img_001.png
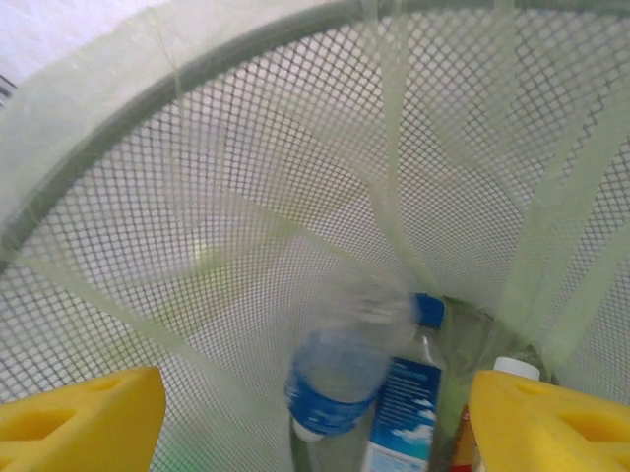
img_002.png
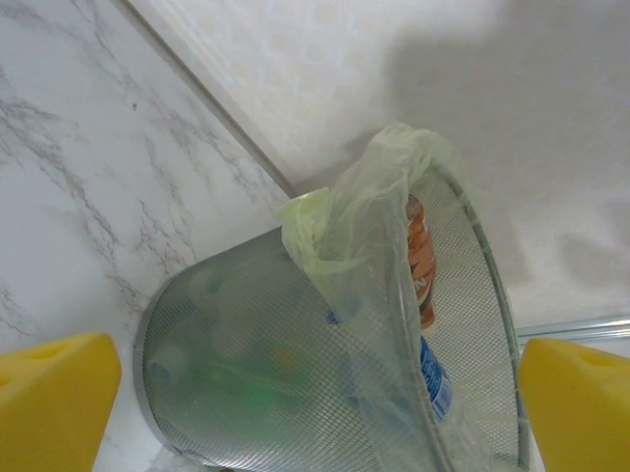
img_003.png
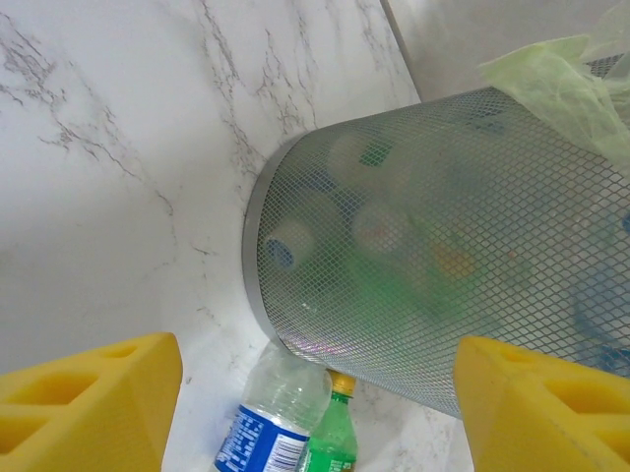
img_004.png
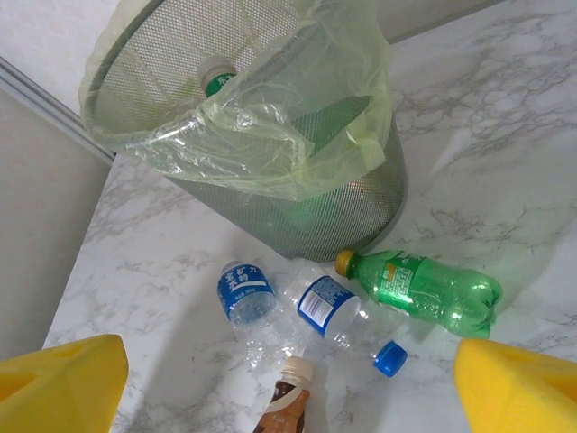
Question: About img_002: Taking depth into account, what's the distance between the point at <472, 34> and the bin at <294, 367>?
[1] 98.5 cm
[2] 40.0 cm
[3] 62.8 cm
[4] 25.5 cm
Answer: 2

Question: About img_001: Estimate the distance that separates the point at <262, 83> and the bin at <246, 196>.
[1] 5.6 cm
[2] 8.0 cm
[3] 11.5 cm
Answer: 1

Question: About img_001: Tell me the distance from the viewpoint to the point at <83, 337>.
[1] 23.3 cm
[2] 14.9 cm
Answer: 2

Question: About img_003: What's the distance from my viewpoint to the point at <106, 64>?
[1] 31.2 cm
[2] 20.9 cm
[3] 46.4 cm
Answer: 2

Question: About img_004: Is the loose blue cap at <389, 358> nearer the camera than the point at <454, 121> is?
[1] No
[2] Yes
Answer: 2

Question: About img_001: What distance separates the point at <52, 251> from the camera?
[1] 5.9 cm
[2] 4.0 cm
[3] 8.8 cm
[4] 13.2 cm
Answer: 4

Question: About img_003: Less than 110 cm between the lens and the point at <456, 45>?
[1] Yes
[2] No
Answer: 1

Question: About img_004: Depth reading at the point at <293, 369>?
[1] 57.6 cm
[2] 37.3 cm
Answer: 2

